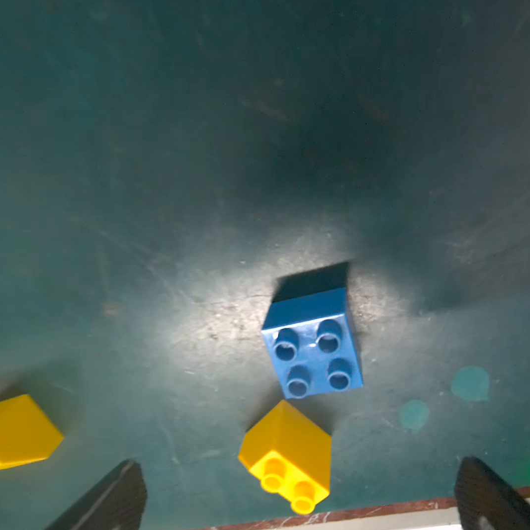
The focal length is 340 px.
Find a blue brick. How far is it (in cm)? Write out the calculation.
Location: (312, 341)
Edges: (269, 352), (353, 337)
Apparent size = √((353 - 269)² + (352 - 337)²) = 85 px
Actual size ≈ 3.1 cm
Distance from the camera = focal length × actual size / apparent size = 340 × 3.1 / 85 = 12.4 cm
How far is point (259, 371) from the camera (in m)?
0.156
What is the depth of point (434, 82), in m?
0.103
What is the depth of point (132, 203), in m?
0.130
